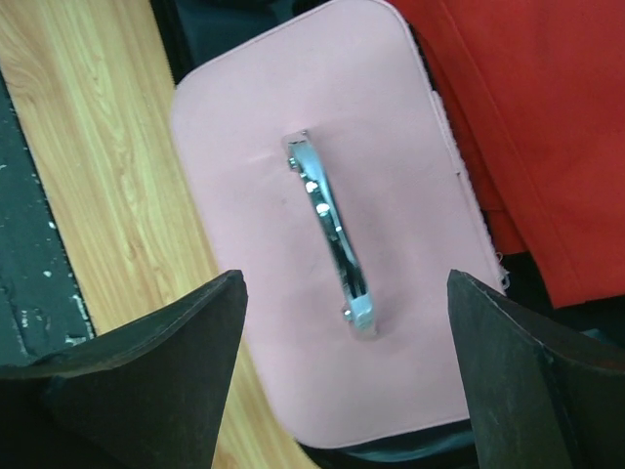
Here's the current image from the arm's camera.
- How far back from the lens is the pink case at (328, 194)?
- 16.3 cm from the camera.
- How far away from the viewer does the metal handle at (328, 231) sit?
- Looks like 16.3 cm.
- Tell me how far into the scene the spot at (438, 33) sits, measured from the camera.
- I'd say 21.8 cm.
